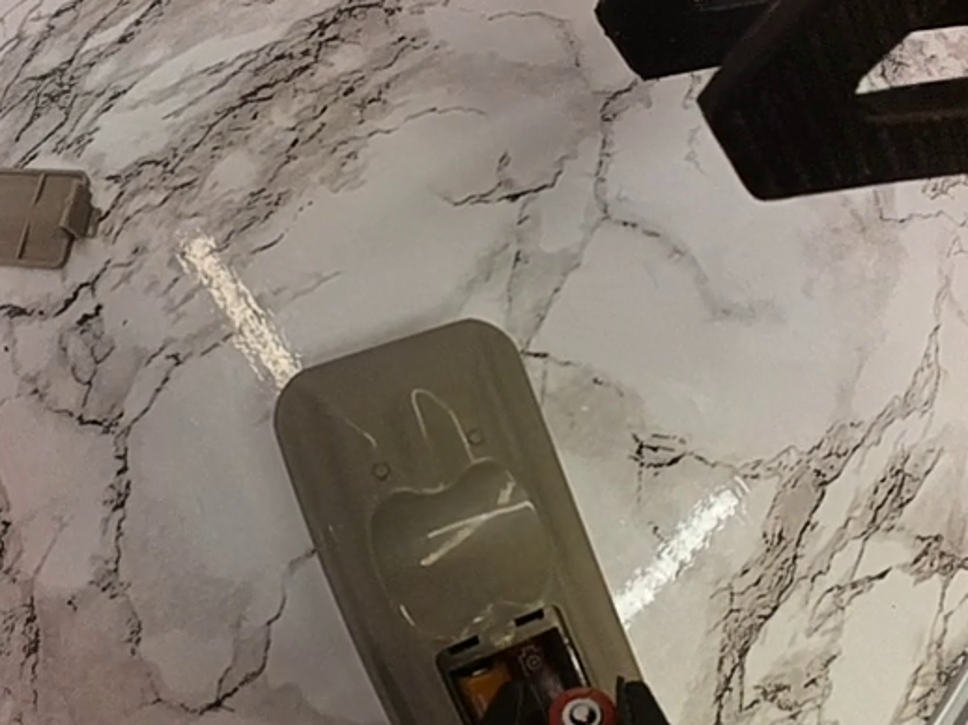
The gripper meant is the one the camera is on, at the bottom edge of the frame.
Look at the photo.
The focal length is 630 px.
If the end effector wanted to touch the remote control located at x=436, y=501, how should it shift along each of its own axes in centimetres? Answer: left 2.4 cm, up 2.5 cm, forward 2.5 cm
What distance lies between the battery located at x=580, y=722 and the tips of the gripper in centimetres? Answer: about 0.9 cm
